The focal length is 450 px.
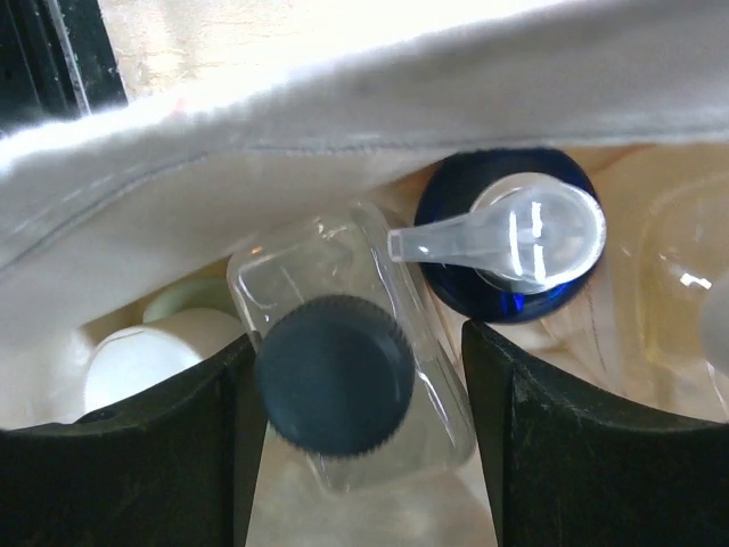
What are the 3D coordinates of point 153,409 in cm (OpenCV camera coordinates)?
(-3.8, 2.3, 7.7)

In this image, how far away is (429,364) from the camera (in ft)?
0.387

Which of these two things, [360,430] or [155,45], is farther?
[155,45]

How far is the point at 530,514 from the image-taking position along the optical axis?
87 millimetres

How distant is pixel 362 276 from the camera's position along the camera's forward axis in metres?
0.116

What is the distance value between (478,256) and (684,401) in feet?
0.229

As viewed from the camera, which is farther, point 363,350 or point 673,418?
point 363,350

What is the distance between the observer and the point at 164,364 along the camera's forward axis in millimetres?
129

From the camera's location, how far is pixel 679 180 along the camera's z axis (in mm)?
111

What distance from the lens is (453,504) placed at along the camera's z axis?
0.283m

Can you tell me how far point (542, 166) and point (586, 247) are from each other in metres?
0.039

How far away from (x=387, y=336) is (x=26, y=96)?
0.321 metres

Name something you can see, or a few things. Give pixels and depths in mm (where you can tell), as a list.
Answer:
- wide white cap [142, 365]: 129 mm
- dark-blue pump bottle [507, 239]: 89 mm
- clear yellowish bottle [684, 274]
- clear black-capped bottle [333, 388]

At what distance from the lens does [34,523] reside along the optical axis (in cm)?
4.8

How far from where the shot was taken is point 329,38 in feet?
0.839

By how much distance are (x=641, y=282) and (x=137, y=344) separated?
14.3cm

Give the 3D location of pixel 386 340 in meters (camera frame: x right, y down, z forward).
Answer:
(0.003, 0.013, 0.096)

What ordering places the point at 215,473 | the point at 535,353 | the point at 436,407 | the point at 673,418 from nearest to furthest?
1. the point at 673,418
2. the point at 215,473
3. the point at 436,407
4. the point at 535,353
